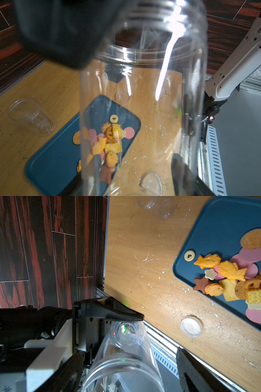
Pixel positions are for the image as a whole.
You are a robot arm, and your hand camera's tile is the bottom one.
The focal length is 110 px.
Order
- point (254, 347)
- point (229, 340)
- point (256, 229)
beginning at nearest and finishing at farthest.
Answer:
point (256, 229)
point (254, 347)
point (229, 340)

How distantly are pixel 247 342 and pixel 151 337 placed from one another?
31.0cm

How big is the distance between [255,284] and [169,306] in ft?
0.75

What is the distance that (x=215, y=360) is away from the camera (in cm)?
34.5

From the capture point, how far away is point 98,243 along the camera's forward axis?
2.333 ft

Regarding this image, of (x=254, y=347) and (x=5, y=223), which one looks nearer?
(x=254, y=347)

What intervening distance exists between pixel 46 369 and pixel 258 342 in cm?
42.7

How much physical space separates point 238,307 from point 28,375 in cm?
41.2

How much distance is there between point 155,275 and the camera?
454mm

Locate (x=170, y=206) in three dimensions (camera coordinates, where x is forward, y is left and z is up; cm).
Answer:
(36.8, -13.5, 27.4)

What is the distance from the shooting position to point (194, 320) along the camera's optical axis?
365mm

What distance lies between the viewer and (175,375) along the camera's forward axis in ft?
1.45

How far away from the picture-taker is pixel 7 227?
1.428 feet

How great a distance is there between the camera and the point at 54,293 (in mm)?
635

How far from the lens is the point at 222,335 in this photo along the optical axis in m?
0.33

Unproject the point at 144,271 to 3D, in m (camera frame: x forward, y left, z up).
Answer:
(0.492, -0.061, 0.095)

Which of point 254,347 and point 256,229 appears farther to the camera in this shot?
point 254,347
